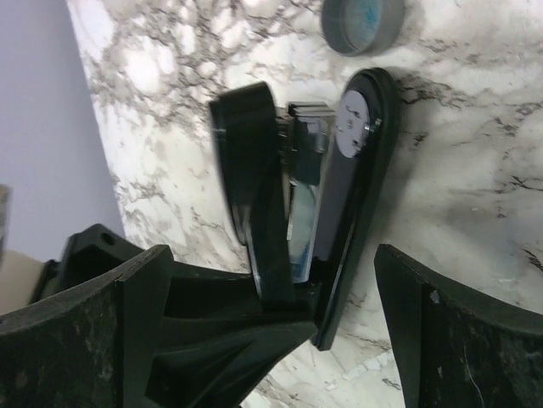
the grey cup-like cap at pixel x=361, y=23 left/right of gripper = right
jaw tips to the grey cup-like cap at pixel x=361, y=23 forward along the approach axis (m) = 0.07
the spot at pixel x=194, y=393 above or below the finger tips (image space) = below
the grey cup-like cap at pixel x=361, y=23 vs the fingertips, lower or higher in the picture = higher
